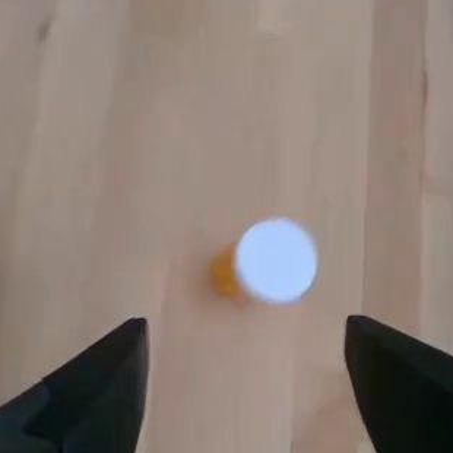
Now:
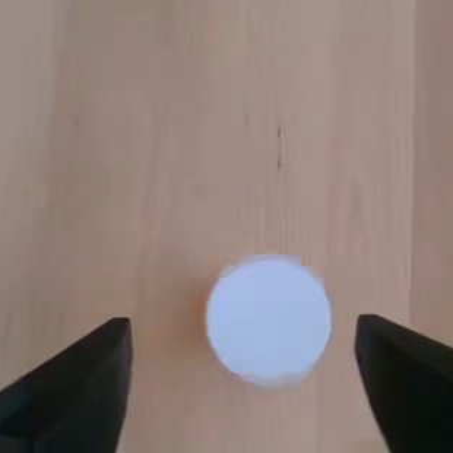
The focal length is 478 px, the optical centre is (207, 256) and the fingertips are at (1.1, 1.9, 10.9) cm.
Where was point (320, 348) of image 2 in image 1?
[306, 285]
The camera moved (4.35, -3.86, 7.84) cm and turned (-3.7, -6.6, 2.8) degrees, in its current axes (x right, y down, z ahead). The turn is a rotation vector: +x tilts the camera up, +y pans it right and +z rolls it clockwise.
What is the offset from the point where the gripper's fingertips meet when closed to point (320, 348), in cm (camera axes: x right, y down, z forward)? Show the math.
Match in image 1: (306, 285)
Lens distortion: small
Corrected for the turn = (306, 285) rotated by (3.7, 6.6, -2.8) degrees = (365, 248)
Disparity in y = 248 − 348 = -100 px
Pixels from centre = 248 − 256 = -8 px
Depth = (focal length × move down − pixels from centre × move ahead) ÷ disparity = (478 × (-3.86) − (-8) × 7.84) ÷ (-100) = (-1845.08 − (-62.72)) ÷ (-100) = -1782.36 ÷ (-100) = 17.8 cm
Right of the camera = (x − centre x) × depth ÷ focal length = (320 − 207) × 17.8 ÷ 478 = 4.2 cm
Down from the camera = (y − centre y) × depth ÷ focal length = (348 − 256) × 17.8 ÷ 478 = 3.4 cm
Offset = (right, down, depth) − fingertips = (4.2, 3.4, 17.8) − (1.1, 1.9, 10.9) = (3.1, 1.5, 6.9) cm
Is that point where the fingertips would close? no
